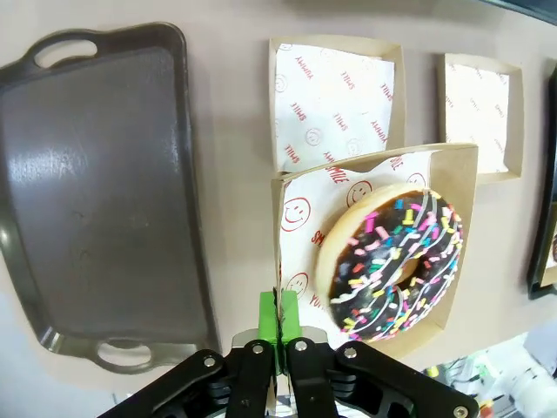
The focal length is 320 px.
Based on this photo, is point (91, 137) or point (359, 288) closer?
point (359, 288)

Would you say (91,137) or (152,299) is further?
(152,299)

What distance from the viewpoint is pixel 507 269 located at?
39.2 centimetres

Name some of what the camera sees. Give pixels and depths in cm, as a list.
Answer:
- box (459, 187): 17.0 cm
- sprinkle donut (426, 236): 15.4 cm

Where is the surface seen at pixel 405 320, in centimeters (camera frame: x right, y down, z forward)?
(7.6, 6.4, 17.1)

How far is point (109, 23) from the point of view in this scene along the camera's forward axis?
25.6cm

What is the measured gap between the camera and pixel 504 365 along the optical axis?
0.574 meters

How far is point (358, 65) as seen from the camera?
290mm

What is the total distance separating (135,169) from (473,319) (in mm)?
518

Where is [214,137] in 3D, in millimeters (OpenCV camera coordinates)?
(-63, -76, 305)

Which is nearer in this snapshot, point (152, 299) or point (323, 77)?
point (323, 77)

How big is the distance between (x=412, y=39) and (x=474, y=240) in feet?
0.880

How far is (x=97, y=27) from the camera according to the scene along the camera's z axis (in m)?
0.255

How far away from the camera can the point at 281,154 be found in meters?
0.314

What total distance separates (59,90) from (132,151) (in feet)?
0.391

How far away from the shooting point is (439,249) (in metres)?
0.160

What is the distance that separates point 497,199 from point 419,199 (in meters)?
0.305

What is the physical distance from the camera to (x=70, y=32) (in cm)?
22.5
